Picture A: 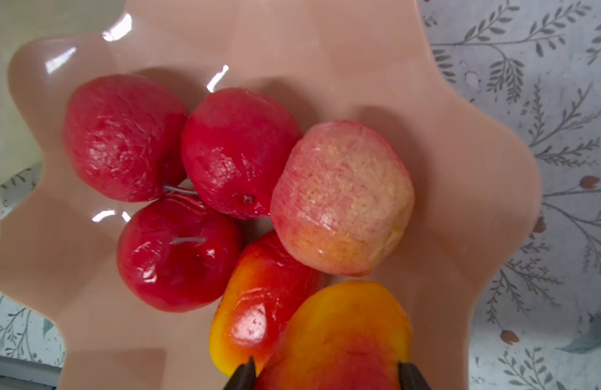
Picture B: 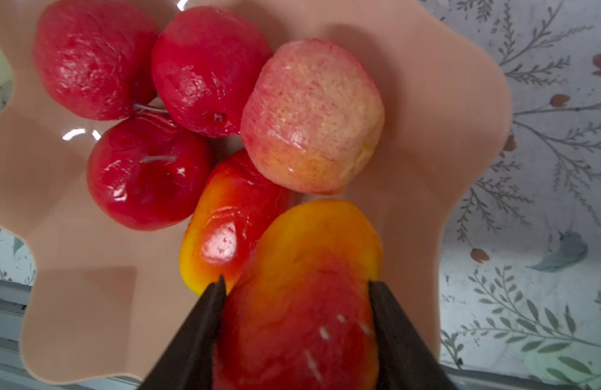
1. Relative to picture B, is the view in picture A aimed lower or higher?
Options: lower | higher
higher
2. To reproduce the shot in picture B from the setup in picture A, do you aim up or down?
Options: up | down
down
